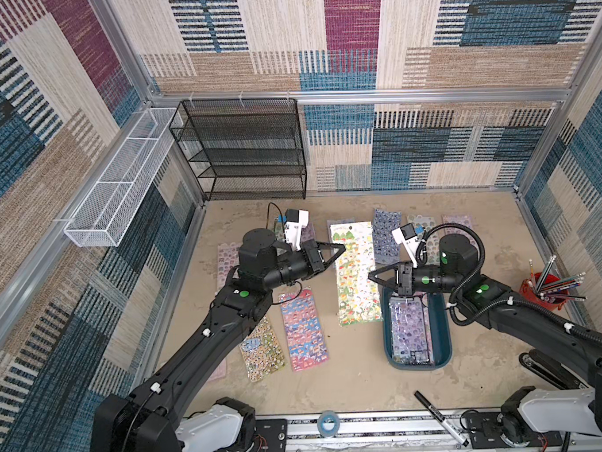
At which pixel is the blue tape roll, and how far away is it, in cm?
(325, 432), 75.3 cm
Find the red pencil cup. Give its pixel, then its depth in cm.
(555, 290), 87.0 cm
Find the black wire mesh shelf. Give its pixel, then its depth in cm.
(235, 148), 112.0 cm
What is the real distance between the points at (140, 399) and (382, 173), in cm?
97.3
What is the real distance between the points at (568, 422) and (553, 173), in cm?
78.9
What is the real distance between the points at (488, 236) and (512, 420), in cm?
58.6
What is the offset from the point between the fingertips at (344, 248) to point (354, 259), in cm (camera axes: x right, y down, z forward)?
2.2, 2.5, 1.4
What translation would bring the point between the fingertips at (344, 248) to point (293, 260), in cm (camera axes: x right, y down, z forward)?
-9.9, 1.8, -7.6
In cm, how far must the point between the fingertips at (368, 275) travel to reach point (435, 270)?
14.7
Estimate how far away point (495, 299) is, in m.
0.591
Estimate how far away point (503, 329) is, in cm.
57.8
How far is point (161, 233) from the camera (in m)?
1.018
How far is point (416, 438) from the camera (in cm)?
75.4
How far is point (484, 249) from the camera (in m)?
0.640
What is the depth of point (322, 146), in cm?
111.9
